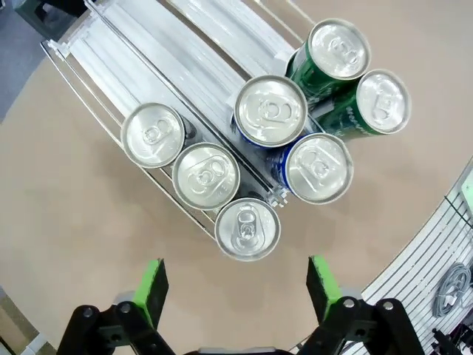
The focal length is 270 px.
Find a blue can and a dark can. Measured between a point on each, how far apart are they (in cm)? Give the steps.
Blue can: at (314, 166), depth ≈ 18.4 cm
Dark can: at (334, 57), depth ≈ 17.5 cm
Gap across the image ≈ 8.4 cm
Depth gap = 18.4 - 17.5 = 0.9 cm
Straight-line distance = √(gap across the image² + depth gap²) = √(8.4² + 0.9²) = 8.4 cm
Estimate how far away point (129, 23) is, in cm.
29.6
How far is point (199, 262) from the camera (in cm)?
33.5
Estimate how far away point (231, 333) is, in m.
0.348
